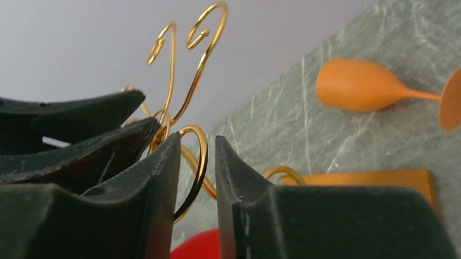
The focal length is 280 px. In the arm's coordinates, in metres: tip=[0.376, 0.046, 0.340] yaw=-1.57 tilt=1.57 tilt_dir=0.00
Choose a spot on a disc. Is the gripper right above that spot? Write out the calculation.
Disc: at (455, 95)
Going straight down, the gripper lands at: (440, 242)
Offset right in the image ≈ 0.095 m
Offset up in the image ≈ 0.127 m
Image right, in the arm's axes = (cos(yaw), sin(yaw)) = (cos(-1.57), sin(-1.57)) = (0.001, -1.000)
Image up, in the arm's axes = (-sin(yaw), cos(yaw)) = (1.000, 0.001)
Move = offset right × image right + offset up × image up = 0.095 × (0.001, -1.000) + 0.127 × (1.000, 0.001) = (0.127, -0.095) m
Target = tip + move = (0.376, 0.046) + (0.127, -0.095) = (0.503, -0.049) m
Distance to move = √(0.127² + (-0.095)²) = 0.159 m
Lined up (within 0.02 m)? 0.159 ≥ 0.02, so no
